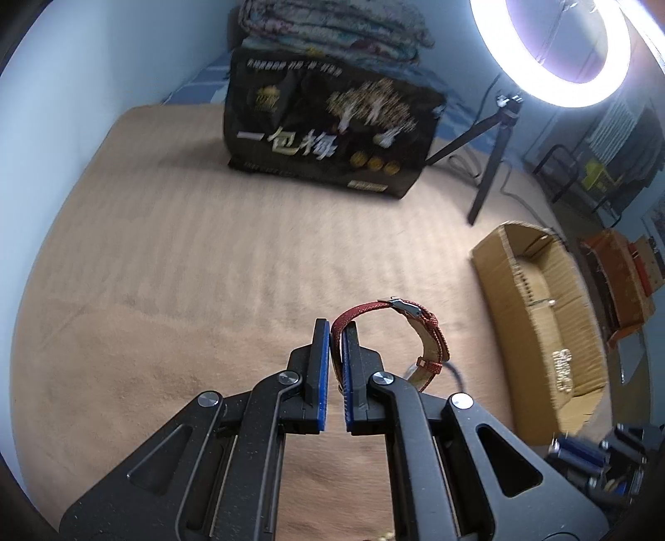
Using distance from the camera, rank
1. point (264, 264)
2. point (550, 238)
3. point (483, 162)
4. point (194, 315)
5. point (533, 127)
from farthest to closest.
1. point (533, 127)
2. point (483, 162)
3. point (550, 238)
4. point (264, 264)
5. point (194, 315)

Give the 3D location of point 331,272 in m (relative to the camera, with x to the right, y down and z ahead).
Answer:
(-0.002, 0.009, 0.242)

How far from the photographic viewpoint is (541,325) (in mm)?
260

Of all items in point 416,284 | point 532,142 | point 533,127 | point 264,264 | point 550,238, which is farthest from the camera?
point 532,142

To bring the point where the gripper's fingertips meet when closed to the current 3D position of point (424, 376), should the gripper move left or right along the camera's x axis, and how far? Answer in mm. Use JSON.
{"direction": "right", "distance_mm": 49}

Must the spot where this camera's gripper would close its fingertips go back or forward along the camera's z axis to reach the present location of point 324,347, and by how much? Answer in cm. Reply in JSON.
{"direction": "back", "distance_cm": 3.3}

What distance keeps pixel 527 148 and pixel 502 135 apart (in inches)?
80.05

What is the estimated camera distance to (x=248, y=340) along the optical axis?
19.1 centimetres

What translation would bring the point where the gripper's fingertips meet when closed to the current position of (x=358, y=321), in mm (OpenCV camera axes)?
(22, 17, 91)

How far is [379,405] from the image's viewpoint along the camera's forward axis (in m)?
0.072

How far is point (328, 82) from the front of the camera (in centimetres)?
21.4

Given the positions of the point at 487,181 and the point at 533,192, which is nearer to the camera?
the point at 487,181

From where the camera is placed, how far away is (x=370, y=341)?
8.41 inches

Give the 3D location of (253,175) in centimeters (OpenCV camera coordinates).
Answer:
(-9.6, -10.5, 28.8)

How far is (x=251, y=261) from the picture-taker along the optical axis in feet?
0.749

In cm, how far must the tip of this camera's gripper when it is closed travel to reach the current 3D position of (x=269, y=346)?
8.7

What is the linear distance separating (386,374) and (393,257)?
196 millimetres

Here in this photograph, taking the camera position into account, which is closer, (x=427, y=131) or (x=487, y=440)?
(x=487, y=440)

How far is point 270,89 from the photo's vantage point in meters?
0.217

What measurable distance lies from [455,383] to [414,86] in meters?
0.299

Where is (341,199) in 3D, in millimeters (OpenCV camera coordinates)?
(9, -74, 297)

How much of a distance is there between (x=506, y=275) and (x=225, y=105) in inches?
13.83

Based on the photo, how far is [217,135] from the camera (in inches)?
12.52

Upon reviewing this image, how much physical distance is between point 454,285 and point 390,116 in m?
0.200

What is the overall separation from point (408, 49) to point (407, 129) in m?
0.861

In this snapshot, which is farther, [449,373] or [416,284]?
[416,284]

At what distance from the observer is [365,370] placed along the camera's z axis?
8.7cm
